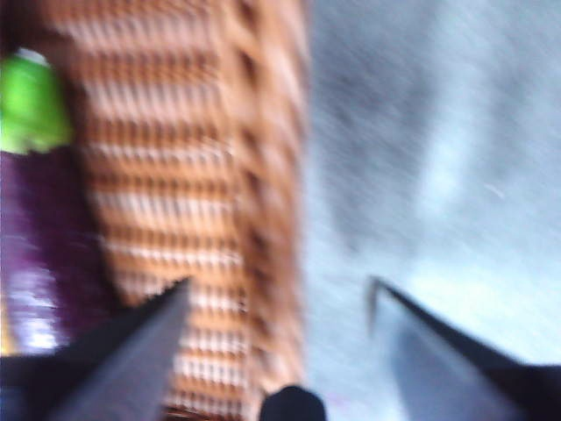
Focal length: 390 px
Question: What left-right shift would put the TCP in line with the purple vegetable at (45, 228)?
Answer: 8.4 centimeters to the left.

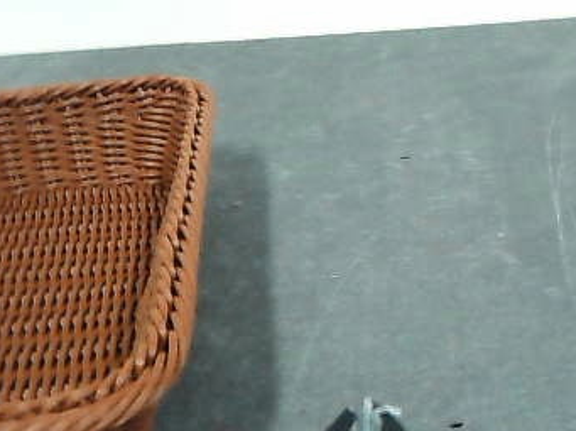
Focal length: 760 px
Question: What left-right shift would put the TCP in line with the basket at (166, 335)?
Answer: 6.6 centimeters to the left.

